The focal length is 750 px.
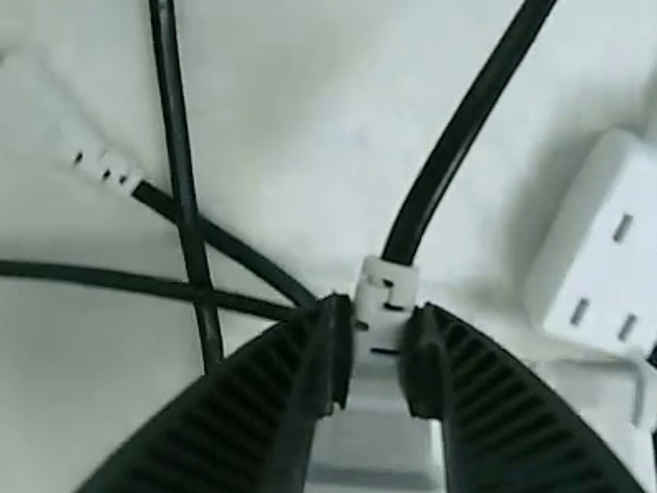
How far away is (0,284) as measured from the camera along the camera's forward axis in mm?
197

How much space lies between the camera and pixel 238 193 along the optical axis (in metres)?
0.181

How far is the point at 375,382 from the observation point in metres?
0.131

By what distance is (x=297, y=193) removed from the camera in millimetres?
179

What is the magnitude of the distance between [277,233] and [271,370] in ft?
0.241

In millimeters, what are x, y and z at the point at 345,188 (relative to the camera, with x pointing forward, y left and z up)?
(177, -4, 14)

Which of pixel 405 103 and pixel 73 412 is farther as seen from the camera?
pixel 73 412

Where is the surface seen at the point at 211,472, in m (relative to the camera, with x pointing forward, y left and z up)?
(0.093, 0.014, -0.027)

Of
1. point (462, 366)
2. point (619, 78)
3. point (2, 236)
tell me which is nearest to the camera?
point (462, 366)

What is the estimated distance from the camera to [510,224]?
17.5 cm

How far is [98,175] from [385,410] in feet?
0.285

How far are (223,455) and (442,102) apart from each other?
9.9cm

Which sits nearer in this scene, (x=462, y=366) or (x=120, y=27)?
(x=462, y=366)

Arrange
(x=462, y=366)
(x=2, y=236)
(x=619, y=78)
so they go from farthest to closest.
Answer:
(x=2, y=236), (x=619, y=78), (x=462, y=366)

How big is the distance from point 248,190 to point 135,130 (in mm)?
29

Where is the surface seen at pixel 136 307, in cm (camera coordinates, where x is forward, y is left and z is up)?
(19.6, 4.8, -1.5)

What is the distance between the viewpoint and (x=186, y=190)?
0.580 feet

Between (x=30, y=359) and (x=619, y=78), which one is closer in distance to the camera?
(x=619, y=78)

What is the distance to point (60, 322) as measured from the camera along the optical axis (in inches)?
7.88

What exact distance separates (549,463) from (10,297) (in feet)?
0.499

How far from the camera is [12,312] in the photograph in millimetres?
200

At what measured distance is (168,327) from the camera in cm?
19.7

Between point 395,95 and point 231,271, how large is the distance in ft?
0.197
